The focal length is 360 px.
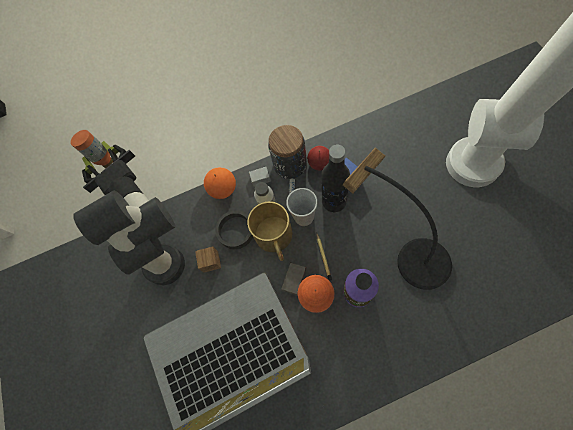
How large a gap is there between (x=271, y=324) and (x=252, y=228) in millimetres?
215

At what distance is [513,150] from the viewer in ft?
2.916

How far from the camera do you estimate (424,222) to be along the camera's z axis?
2.771 feet

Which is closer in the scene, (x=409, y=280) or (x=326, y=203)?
(x=409, y=280)

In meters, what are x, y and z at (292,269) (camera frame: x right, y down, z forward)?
(0.014, 0.122, 0.816)

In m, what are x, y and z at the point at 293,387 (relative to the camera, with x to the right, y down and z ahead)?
(0.014, 0.356, 0.744)

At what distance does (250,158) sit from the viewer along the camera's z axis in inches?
67.57

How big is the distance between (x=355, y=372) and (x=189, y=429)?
0.336 m

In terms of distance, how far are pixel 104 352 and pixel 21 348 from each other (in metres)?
0.204

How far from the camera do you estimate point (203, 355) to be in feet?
2.537

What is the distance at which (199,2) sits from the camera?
84.49 inches

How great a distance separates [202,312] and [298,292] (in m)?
0.224

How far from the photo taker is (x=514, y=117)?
2.117ft

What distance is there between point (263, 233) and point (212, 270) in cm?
14.9

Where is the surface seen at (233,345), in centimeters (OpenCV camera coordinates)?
(-11.3, 28.0, 77.4)

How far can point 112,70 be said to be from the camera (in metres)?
2.014

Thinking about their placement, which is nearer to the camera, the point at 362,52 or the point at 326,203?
the point at 326,203

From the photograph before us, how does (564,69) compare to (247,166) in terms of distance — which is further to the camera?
(247,166)

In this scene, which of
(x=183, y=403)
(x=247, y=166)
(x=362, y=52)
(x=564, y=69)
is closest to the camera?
(x=564, y=69)

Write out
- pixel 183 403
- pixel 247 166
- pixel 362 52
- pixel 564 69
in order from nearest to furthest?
pixel 564 69, pixel 183 403, pixel 247 166, pixel 362 52

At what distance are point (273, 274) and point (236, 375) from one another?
0.226 m

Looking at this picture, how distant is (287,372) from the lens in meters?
0.657

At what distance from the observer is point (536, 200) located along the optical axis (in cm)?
83.7
